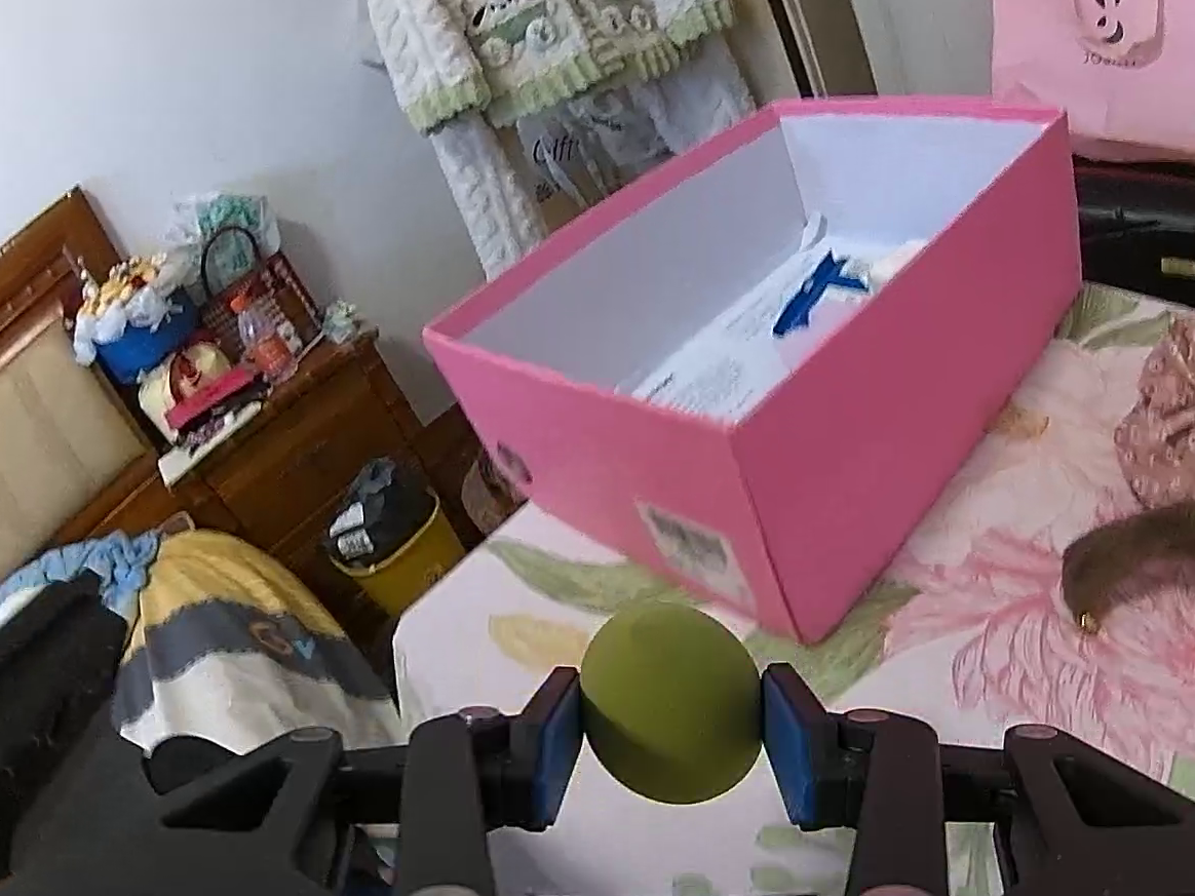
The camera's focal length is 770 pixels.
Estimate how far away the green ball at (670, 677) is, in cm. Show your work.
True size ≈ 3.7 cm
Edge pixels: (670, 604), (670, 802)
Apparent size = 802 - 604 = 198 px
Distance from the camera = focal length × true size / apparent size = 770 × 3.7 / 198 = 14.4 cm
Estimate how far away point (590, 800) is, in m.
0.26
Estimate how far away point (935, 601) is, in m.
0.28
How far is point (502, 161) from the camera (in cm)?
108.4
